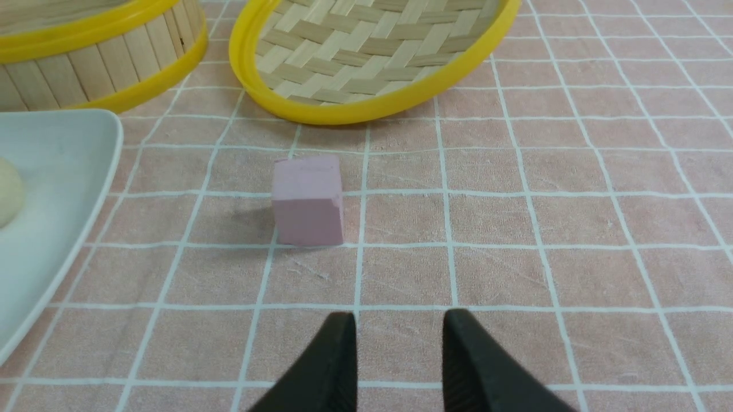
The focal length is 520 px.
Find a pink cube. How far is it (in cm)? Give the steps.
Pixel: (306, 179)
Edges: (304, 157), (309, 245)
Size in the image = √((309 - 304)² + (245 - 157)²) = 88 px
Physical size ≈ 4.8 cm
Depth = focal length × physical size / size in the image = 520 × 4.8 / 88 = 28.4 cm
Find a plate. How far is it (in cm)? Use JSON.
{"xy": [62, 145], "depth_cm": 33.8}
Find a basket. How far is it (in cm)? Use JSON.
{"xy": [342, 60], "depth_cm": 40.4}
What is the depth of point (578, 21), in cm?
46.5
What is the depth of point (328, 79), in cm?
39.0
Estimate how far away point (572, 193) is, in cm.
30.9
